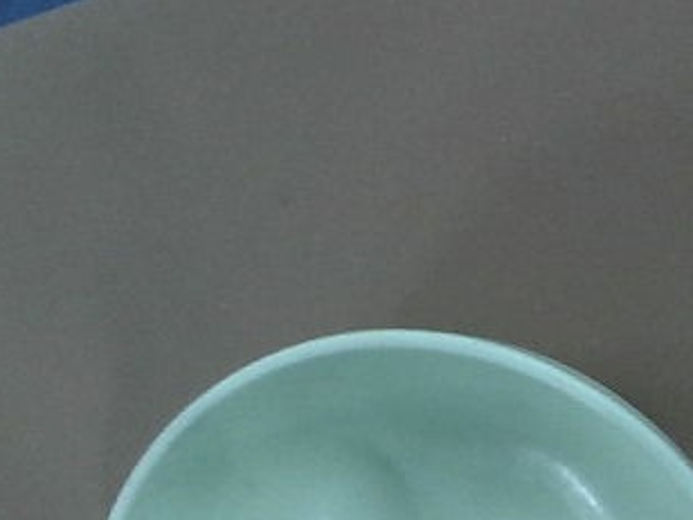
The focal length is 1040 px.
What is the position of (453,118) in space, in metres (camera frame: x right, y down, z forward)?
(0.024, -0.033, 0.238)

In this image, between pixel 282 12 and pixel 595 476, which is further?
pixel 282 12

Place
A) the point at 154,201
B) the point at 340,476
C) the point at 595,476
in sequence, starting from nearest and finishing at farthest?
the point at 595,476, the point at 340,476, the point at 154,201

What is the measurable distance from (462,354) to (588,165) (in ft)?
0.21

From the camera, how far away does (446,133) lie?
239 millimetres

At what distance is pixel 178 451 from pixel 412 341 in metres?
0.05

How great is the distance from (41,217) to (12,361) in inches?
1.53

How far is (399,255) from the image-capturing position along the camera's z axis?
247 mm

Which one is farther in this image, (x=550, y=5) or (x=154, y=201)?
(x=154, y=201)

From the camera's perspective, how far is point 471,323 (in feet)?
0.79

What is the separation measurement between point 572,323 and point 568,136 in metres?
0.04

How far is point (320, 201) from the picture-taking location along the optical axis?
253 millimetres

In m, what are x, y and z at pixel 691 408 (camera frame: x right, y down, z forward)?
(0.076, 0.033, 0.225)

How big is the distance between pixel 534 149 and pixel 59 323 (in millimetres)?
132

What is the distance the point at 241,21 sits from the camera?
0.26 meters

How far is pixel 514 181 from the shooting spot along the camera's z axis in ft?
0.77

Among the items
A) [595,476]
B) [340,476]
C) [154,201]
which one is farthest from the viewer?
[154,201]

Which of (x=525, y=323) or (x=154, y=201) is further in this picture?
(x=154, y=201)

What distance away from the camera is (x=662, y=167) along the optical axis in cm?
22.1

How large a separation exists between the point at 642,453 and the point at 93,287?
0.15 metres

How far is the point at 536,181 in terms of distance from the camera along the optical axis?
9.15 inches

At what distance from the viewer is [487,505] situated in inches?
9.29

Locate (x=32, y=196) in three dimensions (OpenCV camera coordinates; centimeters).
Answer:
(-8.0, -1.7, 28.2)
